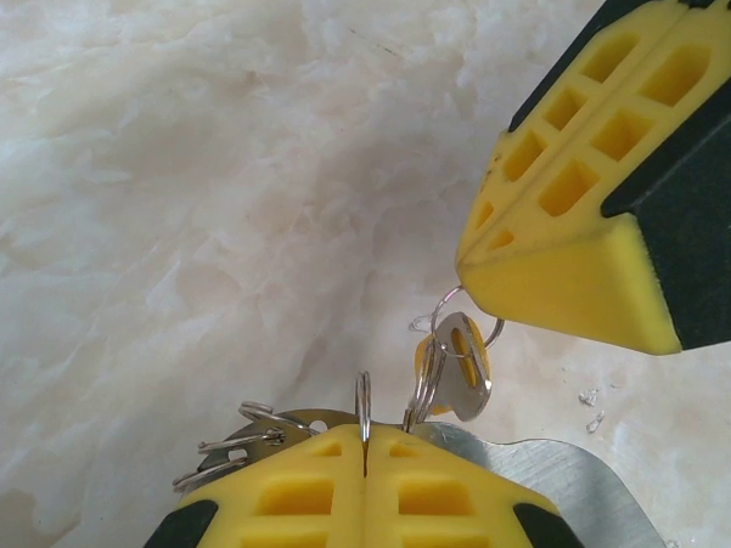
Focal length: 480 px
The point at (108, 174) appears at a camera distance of 8 inches.
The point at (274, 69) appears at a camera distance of 10 inches.
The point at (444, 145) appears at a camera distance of 10 inches.
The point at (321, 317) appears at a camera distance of 8 inches.
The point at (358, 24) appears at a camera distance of 11 inches.
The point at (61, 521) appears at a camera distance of 6 inches.
